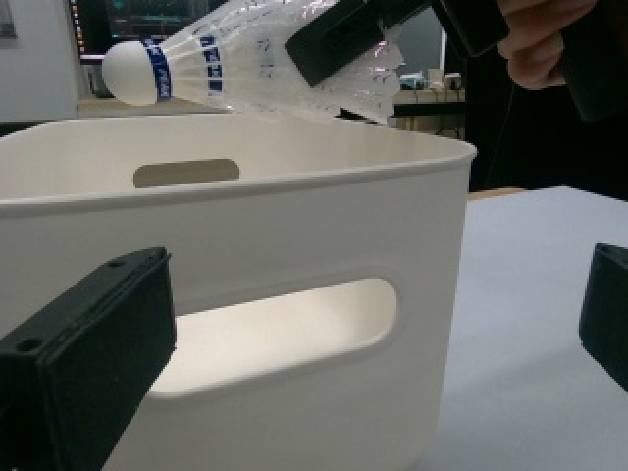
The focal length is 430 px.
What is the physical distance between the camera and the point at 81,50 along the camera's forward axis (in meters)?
1.519

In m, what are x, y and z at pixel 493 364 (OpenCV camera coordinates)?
(0.116, 0.083, 0.269)

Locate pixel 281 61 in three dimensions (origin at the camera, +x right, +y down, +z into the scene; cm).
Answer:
(-1.5, -7.9, 19.5)

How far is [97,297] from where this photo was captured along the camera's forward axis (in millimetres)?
70

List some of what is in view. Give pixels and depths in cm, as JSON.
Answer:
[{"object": "bin", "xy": [240, 265], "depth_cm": 12.1}]

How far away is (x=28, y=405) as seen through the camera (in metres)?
0.056

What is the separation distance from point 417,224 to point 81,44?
1745mm

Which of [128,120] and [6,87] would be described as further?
[6,87]

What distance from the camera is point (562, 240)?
0.463 meters

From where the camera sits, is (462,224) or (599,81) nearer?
(462,224)

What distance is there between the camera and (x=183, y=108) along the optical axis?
4.544 ft

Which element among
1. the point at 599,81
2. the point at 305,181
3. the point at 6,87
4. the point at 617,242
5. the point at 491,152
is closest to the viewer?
the point at 305,181

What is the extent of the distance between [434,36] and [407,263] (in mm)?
3221

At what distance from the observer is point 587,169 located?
130.7 centimetres

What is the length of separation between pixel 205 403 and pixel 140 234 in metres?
0.058

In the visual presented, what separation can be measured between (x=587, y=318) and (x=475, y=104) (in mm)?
1591

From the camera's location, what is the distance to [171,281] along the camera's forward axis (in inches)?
4.58

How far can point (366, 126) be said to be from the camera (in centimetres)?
24.0
